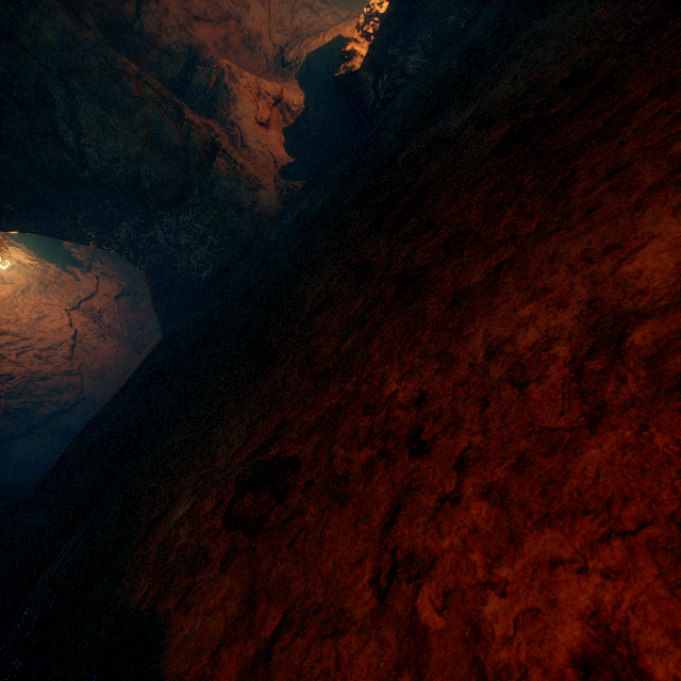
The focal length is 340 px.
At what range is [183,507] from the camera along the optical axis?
125 cm

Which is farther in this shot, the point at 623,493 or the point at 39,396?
the point at 39,396

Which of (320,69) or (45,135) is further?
(320,69)

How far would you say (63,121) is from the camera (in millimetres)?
4609

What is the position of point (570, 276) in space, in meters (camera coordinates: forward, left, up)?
(0.67, -0.45, 0.13)

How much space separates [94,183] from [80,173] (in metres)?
0.21

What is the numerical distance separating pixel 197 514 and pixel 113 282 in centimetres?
1312

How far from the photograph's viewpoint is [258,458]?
3.63 feet

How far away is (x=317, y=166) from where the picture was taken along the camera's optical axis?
240 inches

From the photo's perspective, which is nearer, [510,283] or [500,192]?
[510,283]

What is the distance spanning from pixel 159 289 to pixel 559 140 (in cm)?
768

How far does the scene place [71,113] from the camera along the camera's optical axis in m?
4.55

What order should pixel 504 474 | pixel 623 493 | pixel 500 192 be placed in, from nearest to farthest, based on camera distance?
pixel 623 493
pixel 504 474
pixel 500 192

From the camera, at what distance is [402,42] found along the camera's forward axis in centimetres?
497

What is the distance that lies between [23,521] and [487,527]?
4125mm

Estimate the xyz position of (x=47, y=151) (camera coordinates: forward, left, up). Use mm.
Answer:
(4859, 4184, 2695)

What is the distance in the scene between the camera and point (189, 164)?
533 cm

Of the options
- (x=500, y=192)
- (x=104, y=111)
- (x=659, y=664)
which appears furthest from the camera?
(x=104, y=111)

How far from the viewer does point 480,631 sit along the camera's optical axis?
419 mm

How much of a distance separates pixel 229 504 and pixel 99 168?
19.5ft

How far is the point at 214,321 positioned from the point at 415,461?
156 inches

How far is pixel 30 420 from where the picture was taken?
9.72 m

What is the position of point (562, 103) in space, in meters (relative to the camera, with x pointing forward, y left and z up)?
(1.18, -0.77, 0.82)
